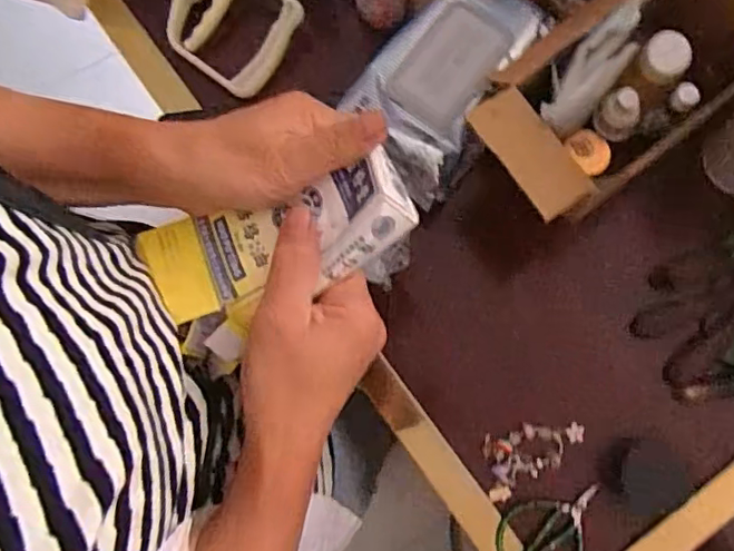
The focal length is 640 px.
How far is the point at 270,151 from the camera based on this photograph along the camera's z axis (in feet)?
1.090

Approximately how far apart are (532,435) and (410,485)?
3.030 ft

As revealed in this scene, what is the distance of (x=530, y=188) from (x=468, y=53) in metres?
0.144

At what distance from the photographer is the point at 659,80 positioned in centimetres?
42.9

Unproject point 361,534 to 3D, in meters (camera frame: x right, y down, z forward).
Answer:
(-0.005, 0.530, 1.315)

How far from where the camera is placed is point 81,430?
21.0 cm

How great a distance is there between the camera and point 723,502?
47.1 cm

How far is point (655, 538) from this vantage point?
47.1 cm

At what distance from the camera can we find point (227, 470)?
36.0 centimetres

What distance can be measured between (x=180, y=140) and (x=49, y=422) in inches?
6.57

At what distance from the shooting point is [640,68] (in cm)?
42.4

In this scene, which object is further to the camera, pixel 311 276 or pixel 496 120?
pixel 496 120

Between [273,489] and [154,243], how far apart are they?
0.147 metres

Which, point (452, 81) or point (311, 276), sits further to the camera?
point (452, 81)

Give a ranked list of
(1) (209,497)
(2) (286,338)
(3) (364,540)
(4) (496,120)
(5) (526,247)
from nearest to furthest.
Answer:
(2) (286,338)
(1) (209,497)
(4) (496,120)
(5) (526,247)
(3) (364,540)

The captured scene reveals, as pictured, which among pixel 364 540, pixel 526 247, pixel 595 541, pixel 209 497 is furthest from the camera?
pixel 364 540

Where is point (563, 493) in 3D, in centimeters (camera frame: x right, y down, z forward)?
(15.8, 17.4, 49.9)

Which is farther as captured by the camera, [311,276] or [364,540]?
[364,540]

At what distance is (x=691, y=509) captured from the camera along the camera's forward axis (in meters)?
0.473

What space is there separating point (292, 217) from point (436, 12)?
27.4 cm

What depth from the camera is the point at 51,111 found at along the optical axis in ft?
1.120

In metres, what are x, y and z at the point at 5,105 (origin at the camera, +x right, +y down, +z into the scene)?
(-0.182, -0.087, 0.343)

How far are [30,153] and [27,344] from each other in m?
0.153
